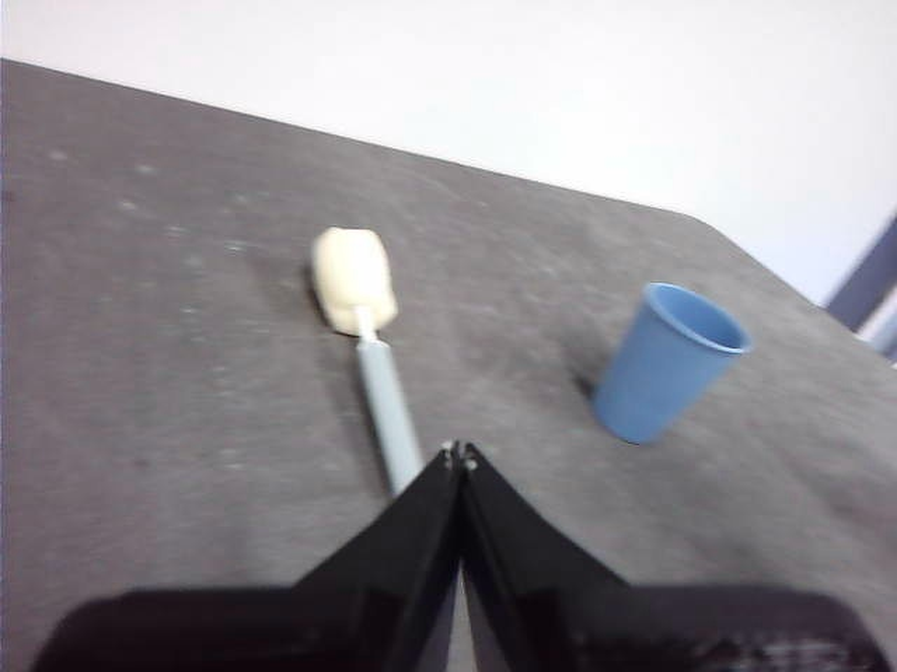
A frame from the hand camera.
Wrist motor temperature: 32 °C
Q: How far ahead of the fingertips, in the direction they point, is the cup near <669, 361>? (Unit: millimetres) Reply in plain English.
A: That'd be 304 millimetres.
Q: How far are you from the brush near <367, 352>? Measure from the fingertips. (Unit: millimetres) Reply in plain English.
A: 292 millimetres.
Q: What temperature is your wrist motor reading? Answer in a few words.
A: 32 °C
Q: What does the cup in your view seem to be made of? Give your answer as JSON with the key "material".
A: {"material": "plastic"}
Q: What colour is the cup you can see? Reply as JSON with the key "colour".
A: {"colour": "blue"}
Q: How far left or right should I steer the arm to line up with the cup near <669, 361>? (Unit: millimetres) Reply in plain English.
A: Approximately 150 millimetres right.
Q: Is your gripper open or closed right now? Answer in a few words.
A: Closed, fingertips together
